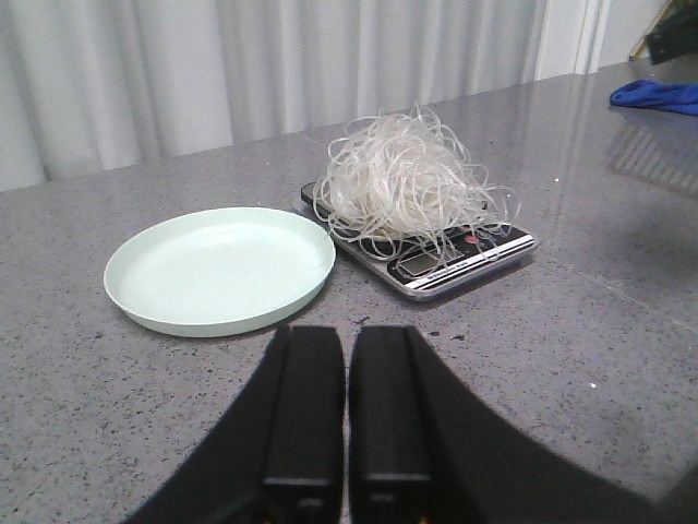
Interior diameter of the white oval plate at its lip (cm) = 17.7
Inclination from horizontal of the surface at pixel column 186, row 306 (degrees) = 2
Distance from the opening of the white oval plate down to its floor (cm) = 1.9
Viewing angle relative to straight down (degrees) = 59
